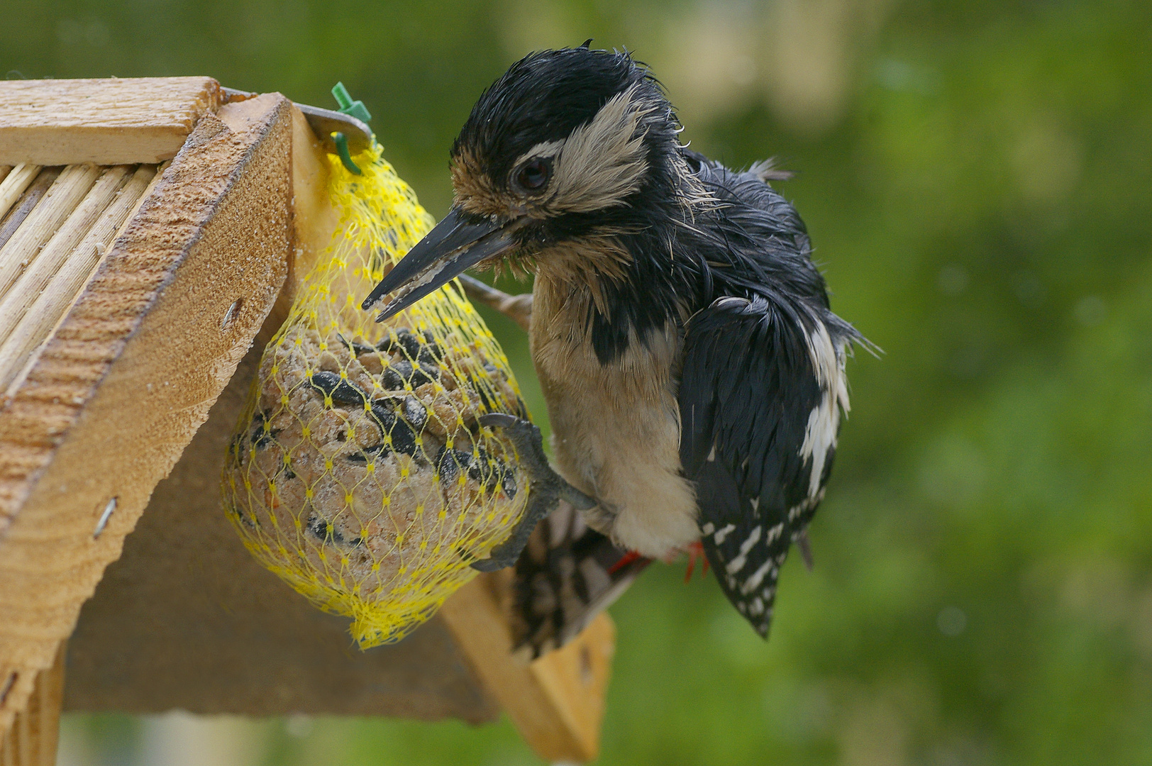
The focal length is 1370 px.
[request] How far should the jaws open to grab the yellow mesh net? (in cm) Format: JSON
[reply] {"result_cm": 6.3}
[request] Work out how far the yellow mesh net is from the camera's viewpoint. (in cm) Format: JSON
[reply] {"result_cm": 29.7}
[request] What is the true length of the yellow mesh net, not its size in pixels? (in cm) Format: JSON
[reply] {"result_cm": 11.0}
